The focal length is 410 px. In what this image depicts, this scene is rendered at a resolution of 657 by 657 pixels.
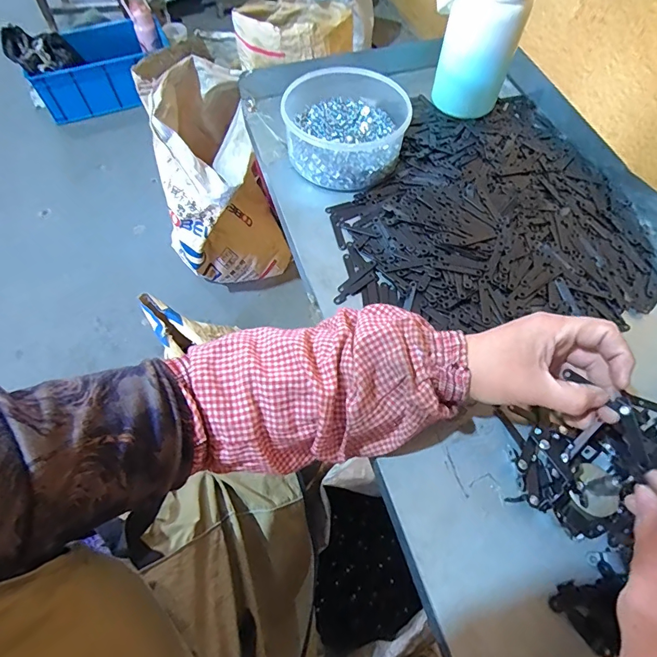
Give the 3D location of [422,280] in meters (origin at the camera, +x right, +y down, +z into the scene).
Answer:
(0.097, -0.050, 0.428)

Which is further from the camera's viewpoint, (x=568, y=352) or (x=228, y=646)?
(x=228, y=646)

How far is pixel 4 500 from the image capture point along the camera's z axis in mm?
202

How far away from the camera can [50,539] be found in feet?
0.753

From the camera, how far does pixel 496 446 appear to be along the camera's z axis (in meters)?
0.359

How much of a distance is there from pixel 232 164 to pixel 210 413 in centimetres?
85.6

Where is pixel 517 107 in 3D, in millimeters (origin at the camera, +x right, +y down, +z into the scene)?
(272, -318, 595)

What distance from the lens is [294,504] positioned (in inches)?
23.30

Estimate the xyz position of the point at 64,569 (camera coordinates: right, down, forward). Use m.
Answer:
(-0.152, 0.139, 0.237)

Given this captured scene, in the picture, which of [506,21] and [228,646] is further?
[506,21]

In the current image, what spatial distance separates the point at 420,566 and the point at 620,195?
1.561 feet

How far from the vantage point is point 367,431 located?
317 mm

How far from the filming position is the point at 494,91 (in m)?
0.551

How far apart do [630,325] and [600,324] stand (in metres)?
0.179

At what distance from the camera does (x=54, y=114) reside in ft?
6.791

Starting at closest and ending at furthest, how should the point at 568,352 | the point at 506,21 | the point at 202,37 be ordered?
the point at 568,352 → the point at 506,21 → the point at 202,37

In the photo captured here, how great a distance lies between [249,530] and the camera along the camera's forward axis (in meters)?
0.551

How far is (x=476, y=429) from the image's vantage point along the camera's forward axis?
366 mm

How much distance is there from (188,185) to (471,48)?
0.729m

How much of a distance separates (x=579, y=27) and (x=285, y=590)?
5.561 feet

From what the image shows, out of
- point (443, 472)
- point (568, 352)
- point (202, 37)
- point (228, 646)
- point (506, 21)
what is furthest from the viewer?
point (202, 37)

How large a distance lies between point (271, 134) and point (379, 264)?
26.0 centimetres

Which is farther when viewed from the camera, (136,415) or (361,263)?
(361,263)
